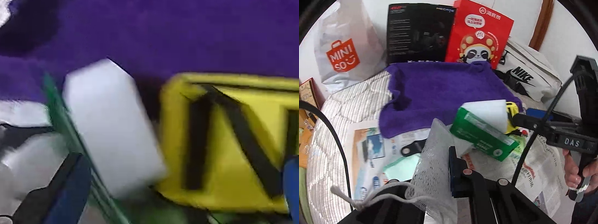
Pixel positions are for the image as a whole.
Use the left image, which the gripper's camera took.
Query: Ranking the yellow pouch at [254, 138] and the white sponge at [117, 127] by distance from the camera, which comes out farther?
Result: The yellow pouch.
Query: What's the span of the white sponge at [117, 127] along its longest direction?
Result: About 0.061 m.
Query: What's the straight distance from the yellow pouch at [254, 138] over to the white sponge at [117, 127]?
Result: About 0.071 m.
